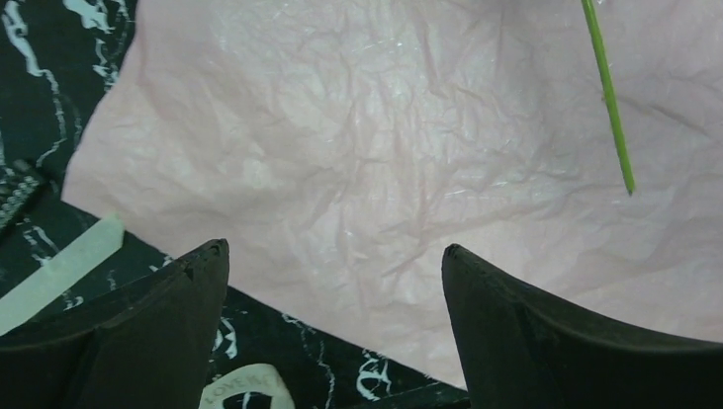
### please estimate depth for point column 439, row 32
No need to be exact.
About 12 in.

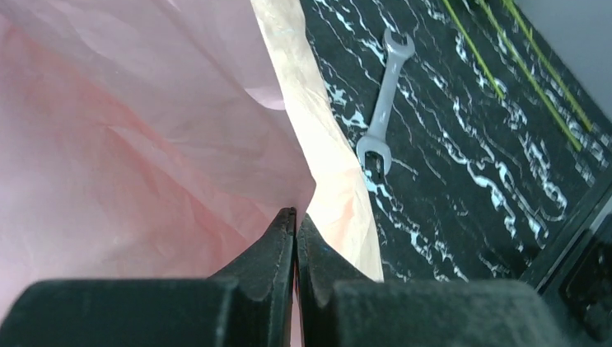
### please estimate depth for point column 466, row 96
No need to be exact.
About 19 in.

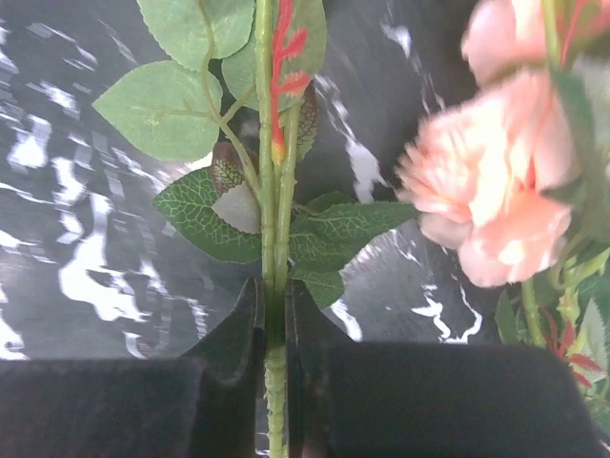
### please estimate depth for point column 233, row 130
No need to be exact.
About 6 in.

